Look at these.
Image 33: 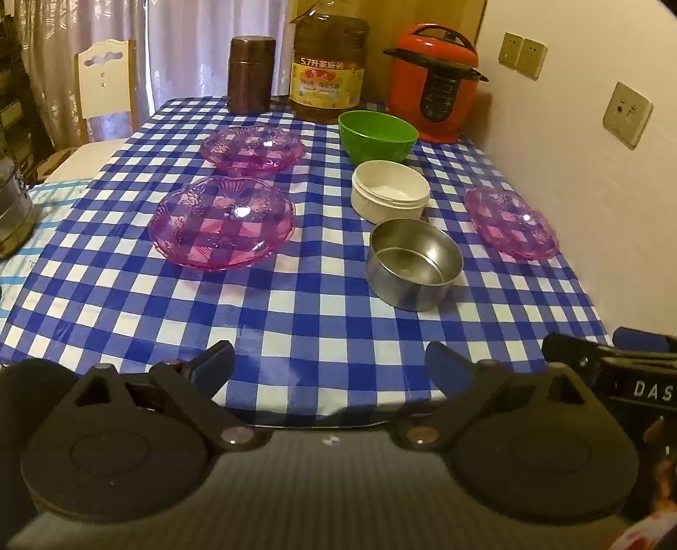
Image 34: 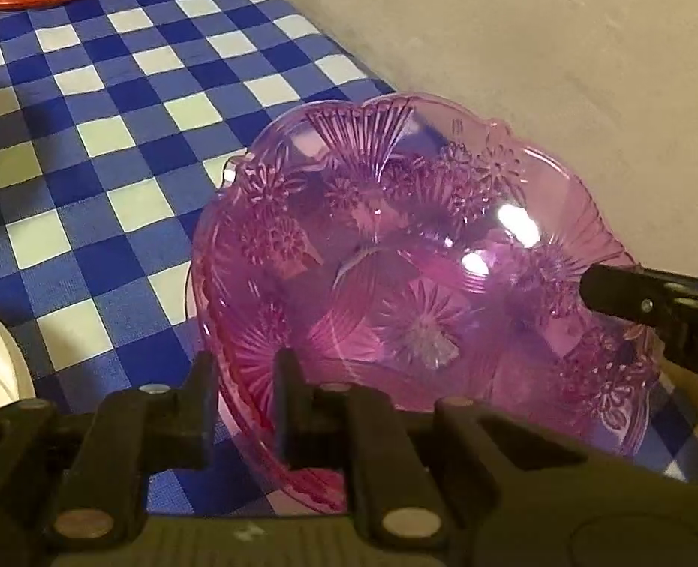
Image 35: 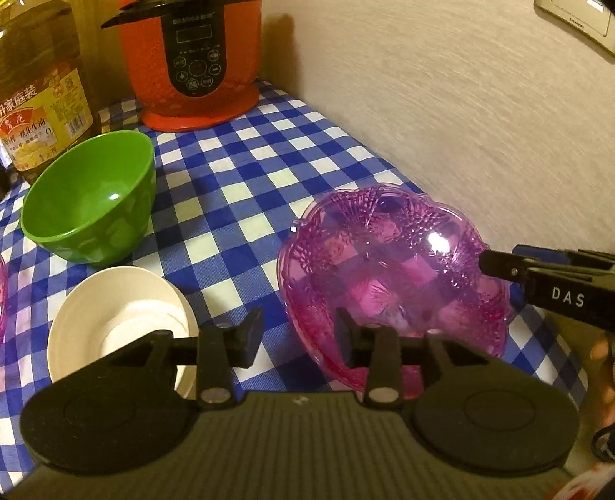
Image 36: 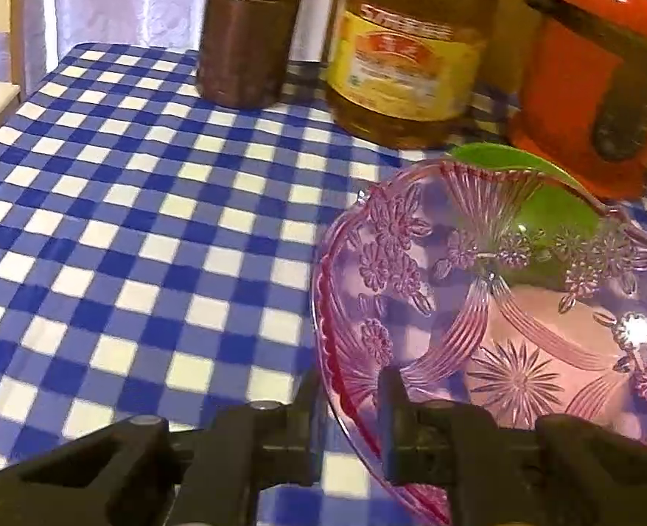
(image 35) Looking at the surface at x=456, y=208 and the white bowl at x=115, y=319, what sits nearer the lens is the white bowl at x=115, y=319.
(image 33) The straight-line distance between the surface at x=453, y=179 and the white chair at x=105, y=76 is 1601 mm.
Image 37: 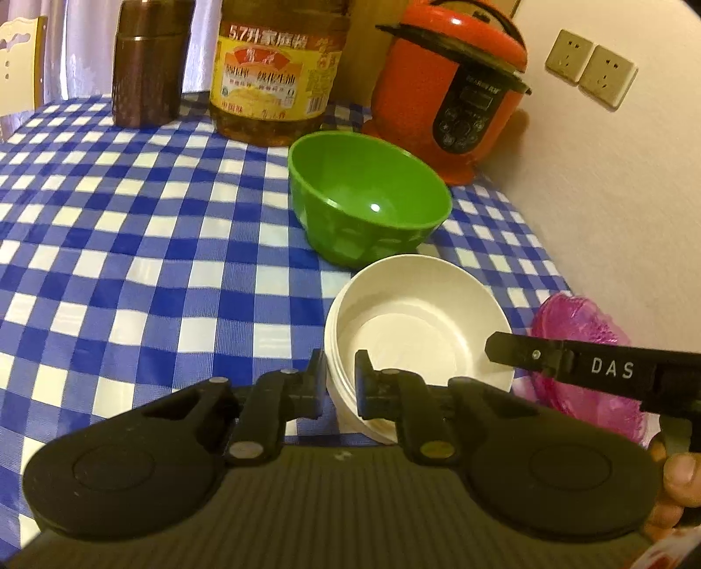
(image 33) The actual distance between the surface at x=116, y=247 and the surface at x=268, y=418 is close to 296 mm.
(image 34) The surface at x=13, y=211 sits 241 mm from the camera.
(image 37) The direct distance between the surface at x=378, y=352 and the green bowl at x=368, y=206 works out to 188 mm.
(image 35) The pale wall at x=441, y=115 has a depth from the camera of 257 mm.
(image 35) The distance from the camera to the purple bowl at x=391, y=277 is 237 mm.
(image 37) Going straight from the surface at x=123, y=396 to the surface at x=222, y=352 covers 78 mm.
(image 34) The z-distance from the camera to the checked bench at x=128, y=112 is 297 mm.
